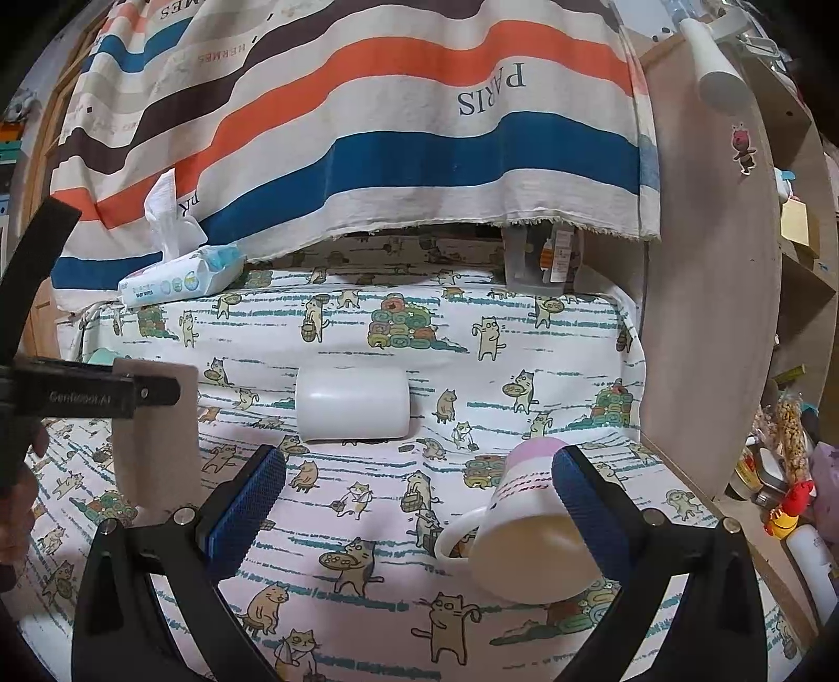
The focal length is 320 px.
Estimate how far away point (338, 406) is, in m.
0.298
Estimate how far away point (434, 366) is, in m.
0.368
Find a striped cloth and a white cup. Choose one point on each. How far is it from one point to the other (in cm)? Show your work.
Striped cloth: pixel (301, 121), depth: about 31.6 cm
White cup: pixel (342, 403), depth: about 29.9 cm
Gap in the image plane: about 35.4 cm
Depth gap = 31.6 - 29.9 = 1.7 cm
Distance = sqrt(gap in the image plane^2 + depth gap^2) = sqrt(35.4^2 + 1.7^2) = 35.4 cm
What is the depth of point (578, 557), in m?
0.125
